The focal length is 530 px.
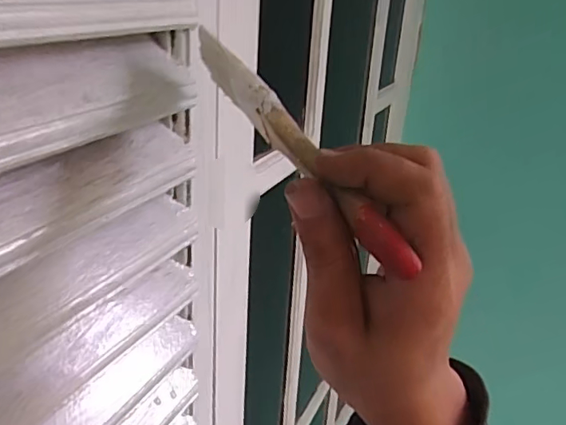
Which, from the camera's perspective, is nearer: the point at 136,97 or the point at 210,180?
the point at 136,97

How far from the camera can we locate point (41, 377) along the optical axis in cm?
26.4

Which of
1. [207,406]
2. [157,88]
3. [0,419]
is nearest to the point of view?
[0,419]

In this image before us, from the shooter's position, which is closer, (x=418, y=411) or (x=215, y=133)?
(x=418, y=411)

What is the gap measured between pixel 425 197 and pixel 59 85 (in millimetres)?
166

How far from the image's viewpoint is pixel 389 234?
0.188m

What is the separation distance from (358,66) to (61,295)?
563mm

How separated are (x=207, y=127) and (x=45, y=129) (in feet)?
0.440

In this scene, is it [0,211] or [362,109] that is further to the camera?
[362,109]

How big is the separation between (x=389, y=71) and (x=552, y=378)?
4.723ft

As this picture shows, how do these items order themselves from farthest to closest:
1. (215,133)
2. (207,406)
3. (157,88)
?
(207,406) > (215,133) > (157,88)

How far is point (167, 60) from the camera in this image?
308 millimetres

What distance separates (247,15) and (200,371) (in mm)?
546

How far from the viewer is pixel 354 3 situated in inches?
27.66

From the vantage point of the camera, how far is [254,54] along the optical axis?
2.597ft

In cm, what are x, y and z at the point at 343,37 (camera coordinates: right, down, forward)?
(8.3, -23.9, 72.3)

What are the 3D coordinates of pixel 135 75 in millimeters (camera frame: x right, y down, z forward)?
(-76, -70, 273)

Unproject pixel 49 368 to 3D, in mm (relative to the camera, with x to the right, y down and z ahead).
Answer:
(-118, 79, 267)

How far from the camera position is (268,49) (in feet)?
2.605

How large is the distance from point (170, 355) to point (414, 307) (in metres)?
0.219

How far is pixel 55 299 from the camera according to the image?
254mm

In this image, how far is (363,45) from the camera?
707 mm

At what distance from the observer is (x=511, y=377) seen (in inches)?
77.84
